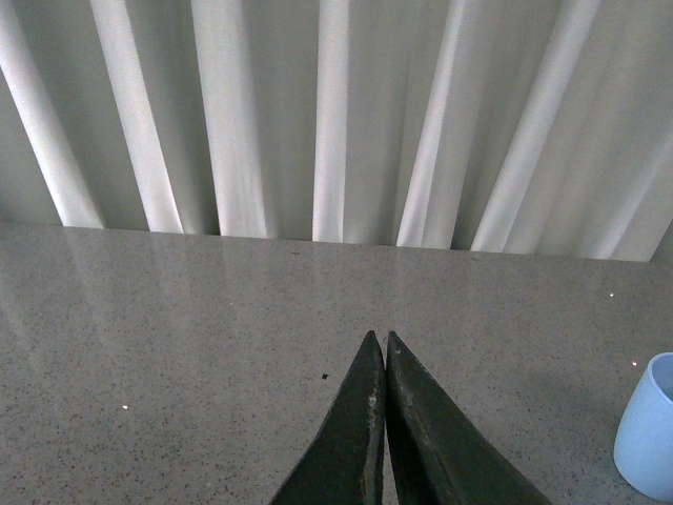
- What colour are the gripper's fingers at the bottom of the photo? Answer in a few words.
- Black or very dark grey
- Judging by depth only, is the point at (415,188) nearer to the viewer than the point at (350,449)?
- No.
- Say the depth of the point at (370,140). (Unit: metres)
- 0.588 metres.
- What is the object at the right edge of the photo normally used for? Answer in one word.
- Drinking
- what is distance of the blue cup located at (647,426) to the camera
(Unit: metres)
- 0.324 metres.
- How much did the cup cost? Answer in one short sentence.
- The photo can't show what the cup cost.
